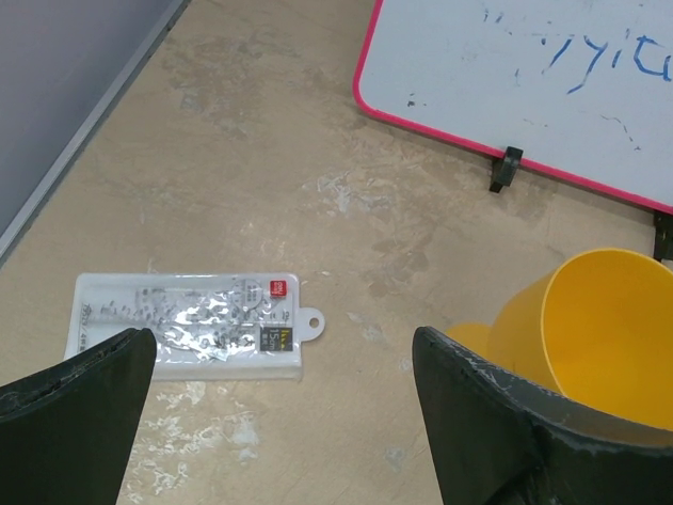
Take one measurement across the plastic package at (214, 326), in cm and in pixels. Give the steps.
Actual span ≈ 19.2 cm
Opposite edges: (70, 326), (323, 326)
Span in the image = 323 - 70 = 253 px
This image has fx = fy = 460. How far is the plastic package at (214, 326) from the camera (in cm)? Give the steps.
Depth = focal length * actual span / span in the image = 460 * 19.2 / 253 = 34.9 cm
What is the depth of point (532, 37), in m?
0.343
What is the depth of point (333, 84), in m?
0.433
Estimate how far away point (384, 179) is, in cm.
40.4
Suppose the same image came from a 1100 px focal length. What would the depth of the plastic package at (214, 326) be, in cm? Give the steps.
Depth = focal length * actual span / span in the image = 1100 * 19.2 / 253 = 83.5 cm
